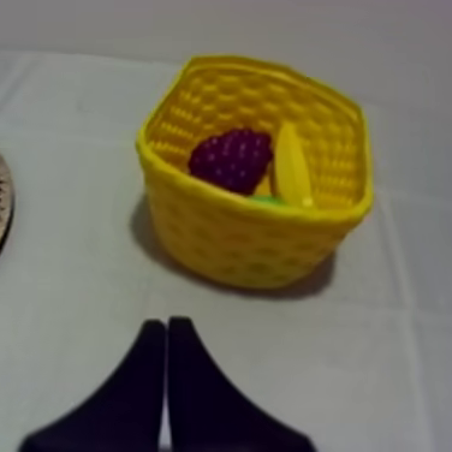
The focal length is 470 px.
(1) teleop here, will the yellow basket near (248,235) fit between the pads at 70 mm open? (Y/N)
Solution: N.
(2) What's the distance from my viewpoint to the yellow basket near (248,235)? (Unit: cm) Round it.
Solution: About 31 cm.
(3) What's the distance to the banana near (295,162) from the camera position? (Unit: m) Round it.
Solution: About 0.44 m.
